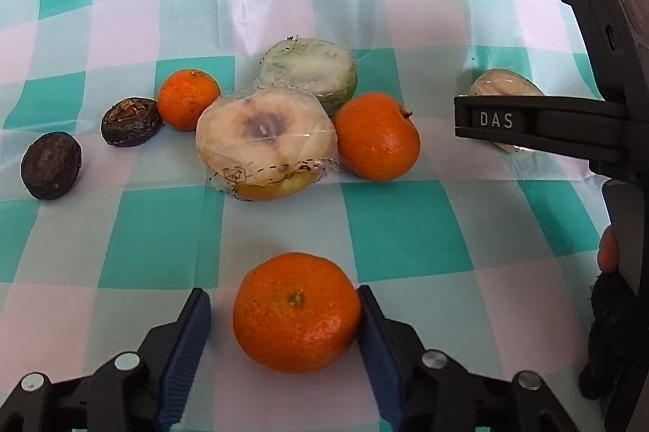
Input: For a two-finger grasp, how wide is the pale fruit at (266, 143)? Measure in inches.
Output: 2.4
